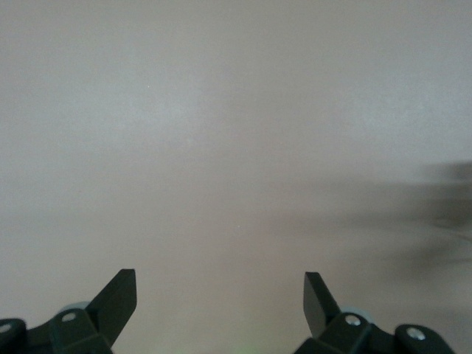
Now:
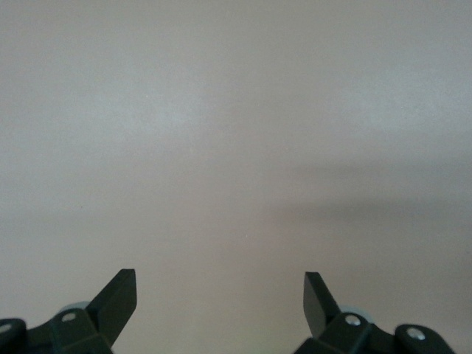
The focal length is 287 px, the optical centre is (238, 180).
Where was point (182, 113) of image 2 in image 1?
[181, 104]
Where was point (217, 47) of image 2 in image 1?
[218, 42]
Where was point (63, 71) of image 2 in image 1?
[69, 58]
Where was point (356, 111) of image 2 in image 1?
[349, 110]
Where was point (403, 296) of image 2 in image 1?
[389, 291]
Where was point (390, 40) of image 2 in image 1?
[383, 43]
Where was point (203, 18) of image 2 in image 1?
[205, 13]
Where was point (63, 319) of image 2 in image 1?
on the gripper
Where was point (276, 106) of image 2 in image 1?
[273, 101]
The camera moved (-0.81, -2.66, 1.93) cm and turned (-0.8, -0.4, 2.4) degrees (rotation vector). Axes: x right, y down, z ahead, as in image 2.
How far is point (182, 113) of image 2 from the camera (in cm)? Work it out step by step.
Same point in image 1: (181, 104)
Lens distortion: small
Without the rotation = (181, 104) rotated by (0.8, 0.4, -2.4) degrees = (180, 102)
Disparity in y = 102 - 113 = -11 px
Pixels from centre = 102 - 180 = -78 px
Depth = (focal length × move down - pixels from centre × move ahead) / disparity = (287 × (-2.66) - (-78) × 1.93) / (-11) = (-763.42 - (-150.54)) / (-11) = -612.88 / (-11) = 55.7 cm
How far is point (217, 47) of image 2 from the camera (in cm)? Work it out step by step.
Same point in image 1: (218, 42)
Lens distortion: small
Without the rotation = (218, 42) rotated by (0.8, 0.4, -2.4) degrees = (214, 38)
Disparity in y = 38 - 47 = -9 px, too small to triangulate
Depth ≈ 54.4 cm
